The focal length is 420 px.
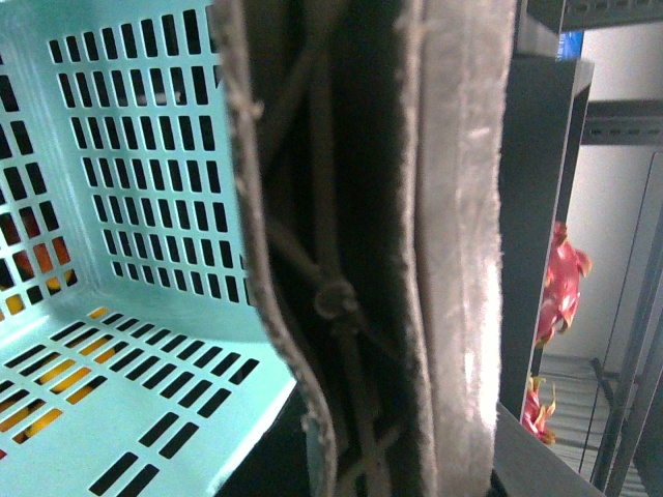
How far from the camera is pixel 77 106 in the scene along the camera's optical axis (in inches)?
10.79

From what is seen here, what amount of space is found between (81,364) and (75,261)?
8.8 centimetres

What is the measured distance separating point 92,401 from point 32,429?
31 millimetres

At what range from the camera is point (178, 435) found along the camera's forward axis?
0.725 feet

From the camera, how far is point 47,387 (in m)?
0.252

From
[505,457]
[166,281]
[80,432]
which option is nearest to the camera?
[505,457]

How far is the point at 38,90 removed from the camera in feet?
0.885

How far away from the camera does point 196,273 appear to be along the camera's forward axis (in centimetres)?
30.9

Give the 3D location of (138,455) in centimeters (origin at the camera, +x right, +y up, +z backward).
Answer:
(-10.0, -10.4, -21.2)

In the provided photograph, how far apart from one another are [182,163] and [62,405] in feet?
0.534

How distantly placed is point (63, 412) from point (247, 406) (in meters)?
0.106

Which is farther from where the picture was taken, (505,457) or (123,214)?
(123,214)

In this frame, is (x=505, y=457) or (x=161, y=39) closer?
(x=505, y=457)

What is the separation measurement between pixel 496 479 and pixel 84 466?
0.216 metres

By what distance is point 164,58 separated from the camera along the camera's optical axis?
0.243 metres

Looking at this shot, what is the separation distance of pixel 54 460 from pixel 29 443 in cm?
2.1

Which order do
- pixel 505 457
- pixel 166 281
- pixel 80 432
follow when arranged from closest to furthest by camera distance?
pixel 505 457
pixel 80 432
pixel 166 281

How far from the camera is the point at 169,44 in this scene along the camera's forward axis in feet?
0.789

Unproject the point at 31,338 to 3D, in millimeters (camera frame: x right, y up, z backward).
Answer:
(-210, -59, -288)

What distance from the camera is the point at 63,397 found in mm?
245

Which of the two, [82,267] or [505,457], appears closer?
[505,457]

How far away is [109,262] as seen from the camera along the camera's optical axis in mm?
324

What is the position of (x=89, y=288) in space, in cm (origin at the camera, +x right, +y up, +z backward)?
(-19.2, -2.7, -32.7)
